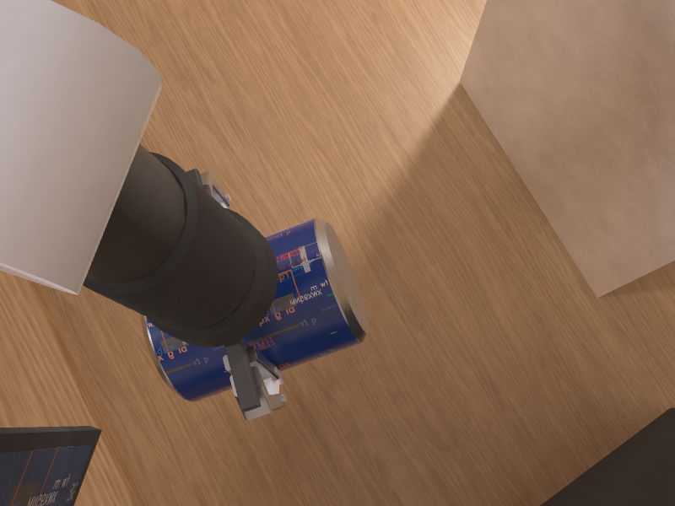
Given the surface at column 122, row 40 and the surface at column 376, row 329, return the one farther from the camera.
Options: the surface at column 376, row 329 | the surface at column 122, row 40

the surface at column 376, row 329

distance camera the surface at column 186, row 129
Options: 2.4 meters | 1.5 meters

1.5 meters

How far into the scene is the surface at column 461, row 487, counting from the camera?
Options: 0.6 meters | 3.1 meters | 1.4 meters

1.4 meters

